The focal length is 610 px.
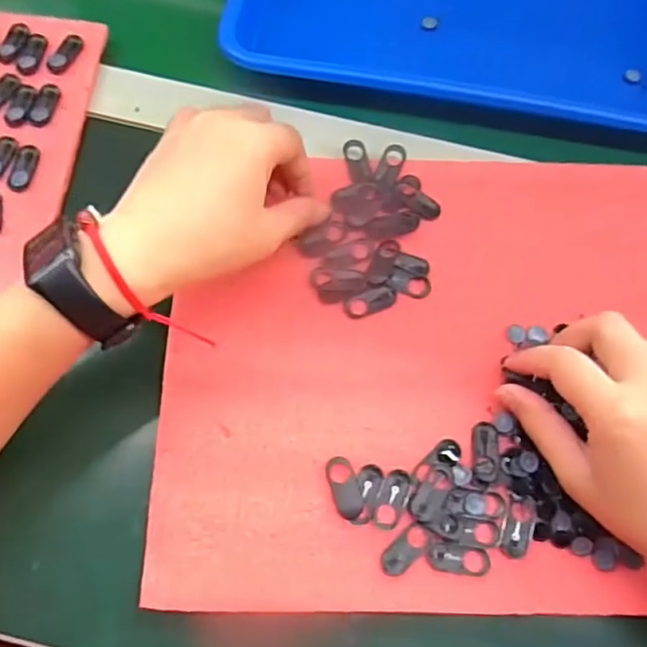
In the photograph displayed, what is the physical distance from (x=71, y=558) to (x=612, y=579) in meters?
0.277

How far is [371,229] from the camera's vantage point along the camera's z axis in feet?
1.211

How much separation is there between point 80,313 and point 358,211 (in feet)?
0.587

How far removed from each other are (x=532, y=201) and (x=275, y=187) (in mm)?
162

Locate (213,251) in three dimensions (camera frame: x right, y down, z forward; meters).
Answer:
(-0.051, -0.034, 0.286)

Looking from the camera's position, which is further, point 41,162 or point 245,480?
point 41,162

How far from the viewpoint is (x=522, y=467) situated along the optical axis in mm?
314

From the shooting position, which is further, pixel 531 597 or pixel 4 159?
pixel 4 159

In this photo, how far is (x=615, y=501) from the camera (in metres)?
0.274

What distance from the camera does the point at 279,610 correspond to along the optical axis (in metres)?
0.297

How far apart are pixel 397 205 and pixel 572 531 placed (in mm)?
209

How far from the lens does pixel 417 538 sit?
30.9 centimetres

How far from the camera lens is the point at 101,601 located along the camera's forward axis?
309 mm

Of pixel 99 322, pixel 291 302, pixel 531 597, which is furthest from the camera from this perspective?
pixel 291 302

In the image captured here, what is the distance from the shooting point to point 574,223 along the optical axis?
37.8 cm

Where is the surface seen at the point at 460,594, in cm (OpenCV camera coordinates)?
(6.8, 13.4, 29.8)

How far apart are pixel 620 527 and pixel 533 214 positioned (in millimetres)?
191

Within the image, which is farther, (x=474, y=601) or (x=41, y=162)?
(x=41, y=162)

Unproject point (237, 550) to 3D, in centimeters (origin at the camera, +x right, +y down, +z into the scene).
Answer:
(-4.3, 11.5, 30.6)

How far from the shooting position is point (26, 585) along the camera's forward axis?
0.999ft

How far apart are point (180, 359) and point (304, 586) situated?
0.445 ft

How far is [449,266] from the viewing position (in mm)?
364

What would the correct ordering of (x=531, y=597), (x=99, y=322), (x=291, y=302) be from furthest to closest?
(x=291, y=302) > (x=531, y=597) > (x=99, y=322)
